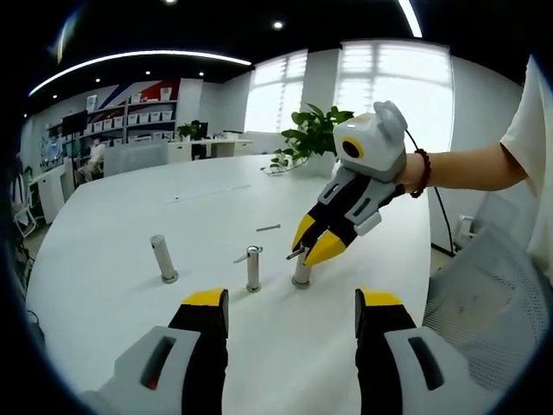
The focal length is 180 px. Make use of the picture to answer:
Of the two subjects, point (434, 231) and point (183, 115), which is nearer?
point (434, 231)

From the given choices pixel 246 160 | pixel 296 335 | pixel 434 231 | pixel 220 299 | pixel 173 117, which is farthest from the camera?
pixel 173 117

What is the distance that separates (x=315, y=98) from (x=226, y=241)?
9.899 ft

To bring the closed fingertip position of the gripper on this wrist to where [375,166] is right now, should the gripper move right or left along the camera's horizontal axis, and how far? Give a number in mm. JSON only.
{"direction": "right", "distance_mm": 85}

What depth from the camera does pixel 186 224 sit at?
1.097ft

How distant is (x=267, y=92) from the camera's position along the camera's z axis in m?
3.40

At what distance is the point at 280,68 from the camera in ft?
9.89

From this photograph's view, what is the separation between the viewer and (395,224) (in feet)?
1.51

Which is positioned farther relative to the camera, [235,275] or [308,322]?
[235,275]

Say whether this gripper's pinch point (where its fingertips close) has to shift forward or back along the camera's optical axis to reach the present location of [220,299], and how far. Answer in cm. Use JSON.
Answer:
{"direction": "back", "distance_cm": 2.7}

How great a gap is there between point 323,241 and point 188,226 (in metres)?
0.28

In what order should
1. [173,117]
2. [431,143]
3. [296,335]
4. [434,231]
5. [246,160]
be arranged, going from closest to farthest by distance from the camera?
[296,335], [246,160], [431,143], [434,231], [173,117]

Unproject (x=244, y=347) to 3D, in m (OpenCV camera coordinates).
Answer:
(-0.044, 0.136, 0.142)

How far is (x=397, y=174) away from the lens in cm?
18.1

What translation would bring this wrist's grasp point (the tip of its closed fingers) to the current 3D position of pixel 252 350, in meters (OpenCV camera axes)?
(-0.040, 0.079, 0.025)

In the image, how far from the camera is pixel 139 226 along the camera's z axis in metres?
0.29

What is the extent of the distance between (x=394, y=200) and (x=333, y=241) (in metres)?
0.66

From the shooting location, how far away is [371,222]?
0.18 m

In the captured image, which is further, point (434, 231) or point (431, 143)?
point (434, 231)

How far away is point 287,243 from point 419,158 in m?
0.25

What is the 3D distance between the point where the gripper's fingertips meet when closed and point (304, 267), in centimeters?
10.7

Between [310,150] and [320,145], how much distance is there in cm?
5.3

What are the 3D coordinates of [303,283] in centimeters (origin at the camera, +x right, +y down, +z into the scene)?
(2.0, 9.7, 23.5)

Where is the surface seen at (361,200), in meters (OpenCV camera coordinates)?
(0.080, -0.012, 0.193)

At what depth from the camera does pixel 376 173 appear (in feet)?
0.59

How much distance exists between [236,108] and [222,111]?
0.79 metres

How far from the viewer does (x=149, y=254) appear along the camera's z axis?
23.1 cm
